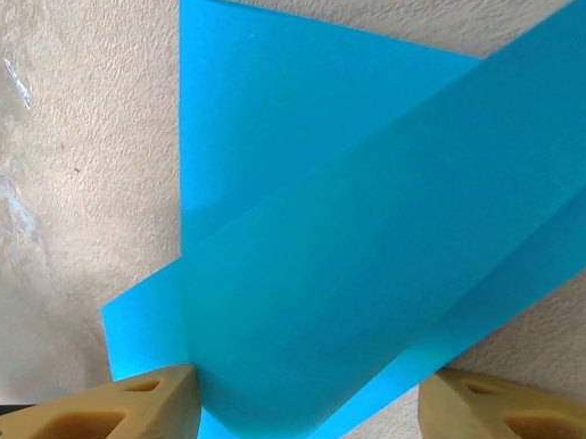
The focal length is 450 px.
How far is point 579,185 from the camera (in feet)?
0.19

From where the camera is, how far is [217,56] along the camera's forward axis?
0.08 m

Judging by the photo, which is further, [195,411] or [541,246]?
[195,411]

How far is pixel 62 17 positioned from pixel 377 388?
101 millimetres

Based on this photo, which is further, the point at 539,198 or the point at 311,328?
the point at 311,328

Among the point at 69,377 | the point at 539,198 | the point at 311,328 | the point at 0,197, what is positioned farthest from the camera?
the point at 69,377

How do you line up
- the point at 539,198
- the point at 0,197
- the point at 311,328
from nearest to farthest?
the point at 539,198 → the point at 311,328 → the point at 0,197

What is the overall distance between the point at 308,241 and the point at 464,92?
0.116 feet

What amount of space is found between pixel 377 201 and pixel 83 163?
78mm

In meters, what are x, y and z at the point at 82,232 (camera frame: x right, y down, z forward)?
(-0.058, 0.004, 0.125)

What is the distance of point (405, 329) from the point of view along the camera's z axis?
0.08 meters

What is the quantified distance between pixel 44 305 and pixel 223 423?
87 mm

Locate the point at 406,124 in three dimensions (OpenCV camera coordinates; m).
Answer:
(0.017, -0.014, 0.067)

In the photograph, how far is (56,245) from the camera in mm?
135

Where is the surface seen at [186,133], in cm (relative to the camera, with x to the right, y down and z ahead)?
(-2.1, -1.7, 8.9)

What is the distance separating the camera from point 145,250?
0.12 meters

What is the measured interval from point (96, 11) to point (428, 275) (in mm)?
82

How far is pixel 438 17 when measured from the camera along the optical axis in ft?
0.20

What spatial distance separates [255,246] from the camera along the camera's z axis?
8.6 cm

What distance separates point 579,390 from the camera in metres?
0.07

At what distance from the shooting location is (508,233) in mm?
64

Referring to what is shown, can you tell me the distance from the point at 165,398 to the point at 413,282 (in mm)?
46

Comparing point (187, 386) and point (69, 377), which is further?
point (69, 377)
